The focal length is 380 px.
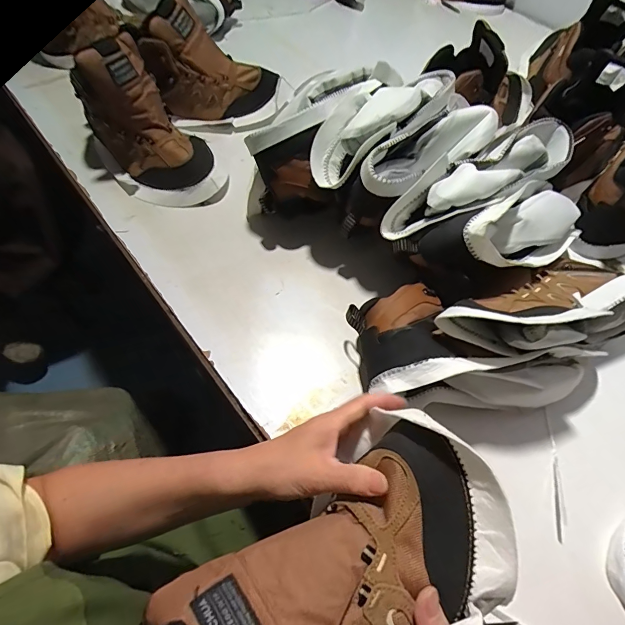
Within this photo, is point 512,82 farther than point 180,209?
Yes

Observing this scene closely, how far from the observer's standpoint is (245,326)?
520 mm

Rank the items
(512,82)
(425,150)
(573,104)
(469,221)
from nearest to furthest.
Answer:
(469,221), (425,150), (573,104), (512,82)

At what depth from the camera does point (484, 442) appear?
427 millimetres

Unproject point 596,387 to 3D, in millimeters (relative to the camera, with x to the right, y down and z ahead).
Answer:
(351, 92, 473)

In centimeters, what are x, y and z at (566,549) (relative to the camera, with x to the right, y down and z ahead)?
(25.2, 23.4, 37.9)

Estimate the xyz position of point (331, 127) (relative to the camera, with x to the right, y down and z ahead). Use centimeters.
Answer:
(2.4, -24.3, 50.2)

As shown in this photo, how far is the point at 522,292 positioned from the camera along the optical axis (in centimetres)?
42.7

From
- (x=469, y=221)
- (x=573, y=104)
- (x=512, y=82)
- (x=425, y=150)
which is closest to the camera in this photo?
(x=469, y=221)

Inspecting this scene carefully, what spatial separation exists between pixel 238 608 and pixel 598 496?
389 mm

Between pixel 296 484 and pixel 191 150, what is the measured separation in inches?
21.56

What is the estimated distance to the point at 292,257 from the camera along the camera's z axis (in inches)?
22.47

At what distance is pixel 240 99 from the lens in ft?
2.416

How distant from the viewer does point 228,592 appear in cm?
23.9

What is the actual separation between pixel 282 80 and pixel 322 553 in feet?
2.192

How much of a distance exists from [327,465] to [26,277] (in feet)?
3.469

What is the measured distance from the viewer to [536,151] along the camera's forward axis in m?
0.527

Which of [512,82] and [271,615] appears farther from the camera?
[512,82]

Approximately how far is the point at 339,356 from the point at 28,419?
65.5cm

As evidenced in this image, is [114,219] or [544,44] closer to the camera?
[114,219]

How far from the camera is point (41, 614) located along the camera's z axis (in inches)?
8.93

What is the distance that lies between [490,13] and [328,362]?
3.852 ft

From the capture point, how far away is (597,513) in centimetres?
39.7
